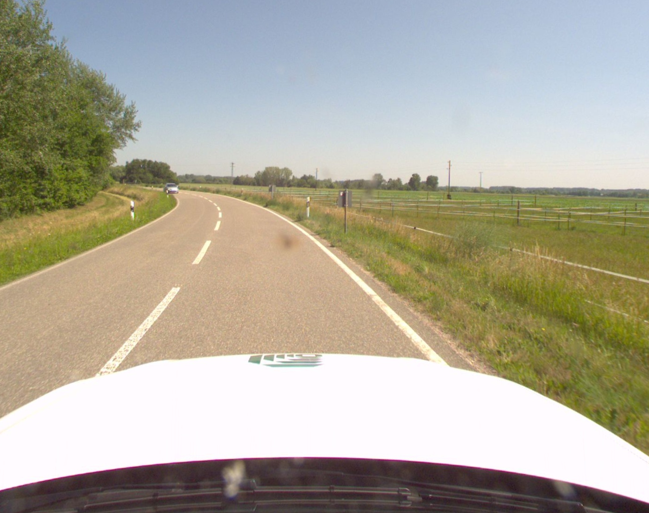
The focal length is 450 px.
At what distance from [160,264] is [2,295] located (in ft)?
9.50

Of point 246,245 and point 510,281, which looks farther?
point 246,245

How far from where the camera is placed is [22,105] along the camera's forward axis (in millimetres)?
19882

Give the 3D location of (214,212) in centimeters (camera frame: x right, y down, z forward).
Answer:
(-610, -237, 2441)

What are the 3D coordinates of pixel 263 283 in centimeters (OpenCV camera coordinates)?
(-98, 39, 711)

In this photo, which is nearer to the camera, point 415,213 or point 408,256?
point 408,256

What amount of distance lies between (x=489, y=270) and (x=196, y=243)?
7185mm

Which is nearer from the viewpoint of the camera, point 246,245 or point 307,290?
point 307,290

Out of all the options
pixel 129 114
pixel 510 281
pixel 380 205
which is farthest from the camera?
pixel 380 205

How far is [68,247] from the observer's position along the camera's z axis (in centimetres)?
1058

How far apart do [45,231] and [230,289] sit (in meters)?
9.68

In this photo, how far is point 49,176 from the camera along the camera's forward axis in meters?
28.9

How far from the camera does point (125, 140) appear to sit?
49.2 metres

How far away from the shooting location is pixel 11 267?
26.8 ft

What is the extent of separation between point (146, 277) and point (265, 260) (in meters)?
2.37

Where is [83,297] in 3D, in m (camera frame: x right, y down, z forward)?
(-3.41, 0.57, 6.25)

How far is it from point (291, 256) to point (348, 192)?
4.58 m

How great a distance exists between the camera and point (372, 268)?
8.31 m

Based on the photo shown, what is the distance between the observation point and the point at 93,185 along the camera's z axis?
40428 mm

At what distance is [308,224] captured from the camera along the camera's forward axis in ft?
53.3

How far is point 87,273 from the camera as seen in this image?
795 cm

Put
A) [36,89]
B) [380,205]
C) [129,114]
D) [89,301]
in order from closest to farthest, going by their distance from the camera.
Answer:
1. [89,301]
2. [36,89]
3. [129,114]
4. [380,205]

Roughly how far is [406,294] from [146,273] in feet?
14.9
